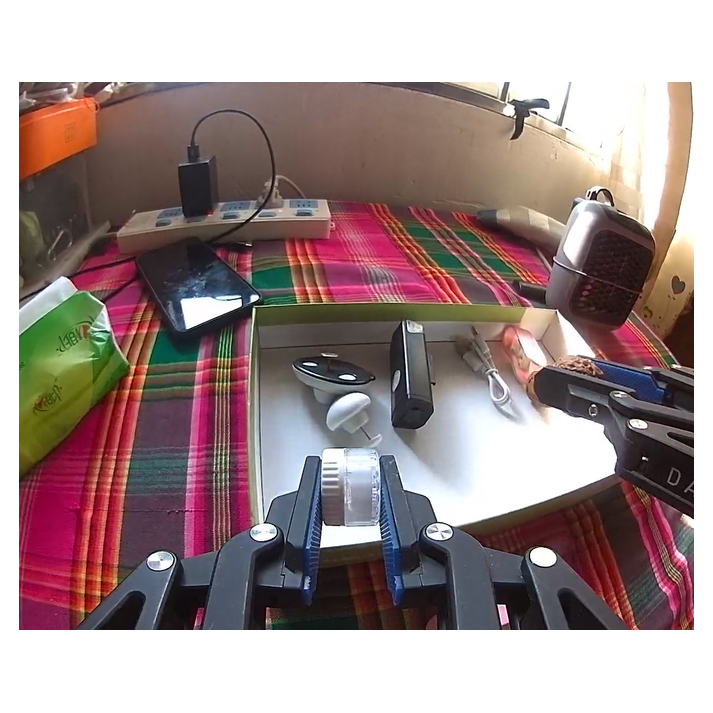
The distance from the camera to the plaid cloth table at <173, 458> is 160 mm.
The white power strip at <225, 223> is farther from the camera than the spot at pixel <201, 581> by 276 mm.
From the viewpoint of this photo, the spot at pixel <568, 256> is 272 mm away.
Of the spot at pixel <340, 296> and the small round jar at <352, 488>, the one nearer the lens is the small round jar at <352, 488>.
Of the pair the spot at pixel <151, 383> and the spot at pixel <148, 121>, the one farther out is the spot at pixel <148, 121>.
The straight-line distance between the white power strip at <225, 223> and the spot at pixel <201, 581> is 355 mm.
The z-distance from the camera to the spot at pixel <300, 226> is 353 mm.
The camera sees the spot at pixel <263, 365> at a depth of 214 mm.
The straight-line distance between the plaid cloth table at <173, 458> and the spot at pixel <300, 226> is 279 mm.
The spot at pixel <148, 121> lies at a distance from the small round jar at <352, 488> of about 545 mm.
